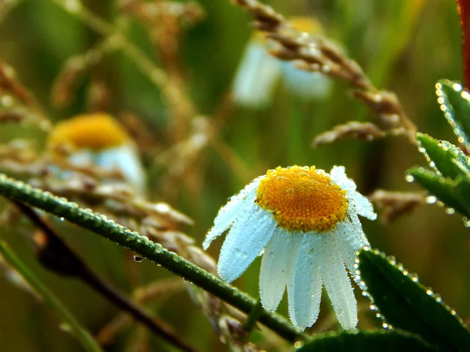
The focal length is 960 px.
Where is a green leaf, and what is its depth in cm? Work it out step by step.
Pixel: (411, 304)
Opposite edges: (358, 258), (467, 349)
Apparent size = sqrt((467 - 358)^2 + (349 - 258)^2) = 142 px
Actual size: about 1.2 cm
Distance = focal length * actual size / apparent size = 960 * 1.2 / 142 = 8.1 cm
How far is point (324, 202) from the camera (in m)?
0.09
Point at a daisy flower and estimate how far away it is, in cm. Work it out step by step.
Pixel: (297, 239)
Opposite edges: (254, 180), (356, 324)
Apparent size = sqrt((356 - 254)^2 + (324 - 180)^2) = 176 px
Actual size: about 1.7 cm
Distance = focal length * actual size / apparent size = 960 * 1.7 / 176 = 9.3 cm
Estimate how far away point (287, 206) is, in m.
0.09
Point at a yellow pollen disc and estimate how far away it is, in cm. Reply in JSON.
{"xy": [302, 198], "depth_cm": 9.3}
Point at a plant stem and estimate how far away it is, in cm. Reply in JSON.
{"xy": [254, 316], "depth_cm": 9.1}
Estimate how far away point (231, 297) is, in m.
0.09
